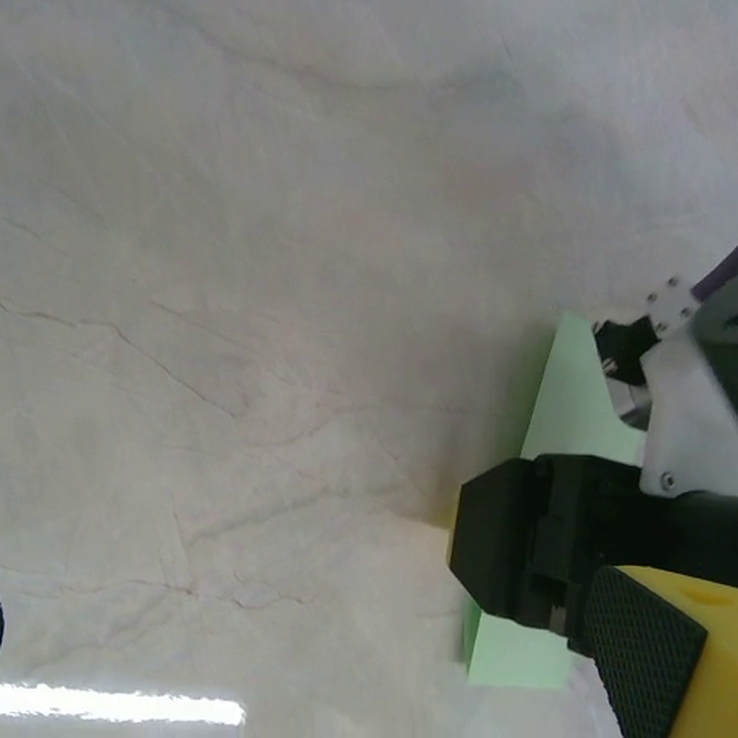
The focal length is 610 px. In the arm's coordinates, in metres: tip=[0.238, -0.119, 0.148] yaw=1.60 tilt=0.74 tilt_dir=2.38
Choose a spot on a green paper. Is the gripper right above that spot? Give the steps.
Green paper: pixel (574, 418)
Spot straight below the gripper: (75, 489)
Error right in the picture ≈ 0.277 m
Error up in the picture ≈ 0.016 m
Picture right, in the arm's axes = (cos(yaw), sin(yaw)) = (cos(1.60), sin(1.60)) = (-0.029, 1.000)
Picture up, in the arm's axes = (-sin(yaw), cos(yaw)) = (-1.000, -0.029)
Move = error right * picture right + error up * picture up = 0.277 * (-0.029, 1.000) + 0.016 * (-1.000, -0.029) = (-0.024, 0.277) m
New position = tip + move = (0.238, -0.119) + (-0.024, 0.277) = (0.214, 0.158) m
Distance to move = sqrt((-0.024)^2 + 0.277^2) = 0.278 m
Lined up (within 0.02 m)? 0.278 >= 0.02, so no
